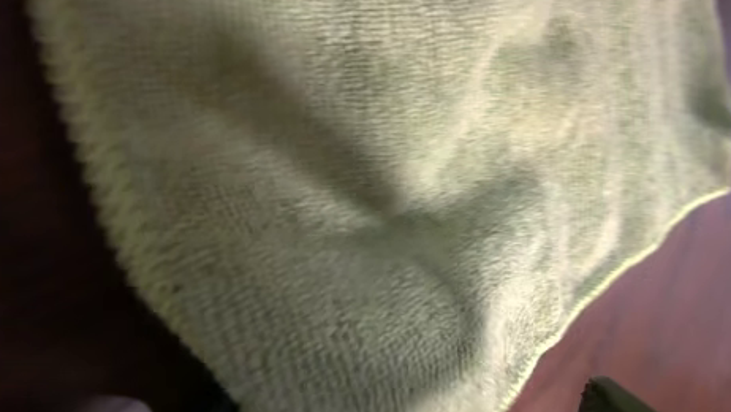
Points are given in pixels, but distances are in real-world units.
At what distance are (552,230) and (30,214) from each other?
0.13m

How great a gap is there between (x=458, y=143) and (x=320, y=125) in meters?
0.04

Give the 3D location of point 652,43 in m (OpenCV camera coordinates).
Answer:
(0.120, -0.068, 0.206)

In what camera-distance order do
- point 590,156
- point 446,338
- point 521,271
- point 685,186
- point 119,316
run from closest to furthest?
point 119,316, point 446,338, point 521,271, point 590,156, point 685,186

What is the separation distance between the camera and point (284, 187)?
9.8 centimetres

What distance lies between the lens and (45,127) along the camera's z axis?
80mm

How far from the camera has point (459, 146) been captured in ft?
0.42

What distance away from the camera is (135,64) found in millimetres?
83

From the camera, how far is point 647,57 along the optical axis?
0.20 meters

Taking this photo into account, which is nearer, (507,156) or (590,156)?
(507,156)

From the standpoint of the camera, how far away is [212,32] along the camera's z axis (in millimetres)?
90

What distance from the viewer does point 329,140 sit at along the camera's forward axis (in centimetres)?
10.3

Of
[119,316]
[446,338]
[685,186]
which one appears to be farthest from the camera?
[685,186]

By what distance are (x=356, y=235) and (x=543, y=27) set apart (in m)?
0.09

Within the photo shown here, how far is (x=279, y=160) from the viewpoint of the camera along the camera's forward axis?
0.10m

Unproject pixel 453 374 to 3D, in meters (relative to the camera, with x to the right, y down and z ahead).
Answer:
(0.019, 0.036, 0.109)

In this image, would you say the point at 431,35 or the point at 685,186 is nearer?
the point at 431,35

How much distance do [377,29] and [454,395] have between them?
3.12 inches

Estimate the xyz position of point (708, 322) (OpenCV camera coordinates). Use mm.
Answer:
(205, 70, 287)

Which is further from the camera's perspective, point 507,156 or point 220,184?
point 507,156

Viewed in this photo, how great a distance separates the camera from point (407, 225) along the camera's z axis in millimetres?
115

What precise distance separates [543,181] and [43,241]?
123 millimetres
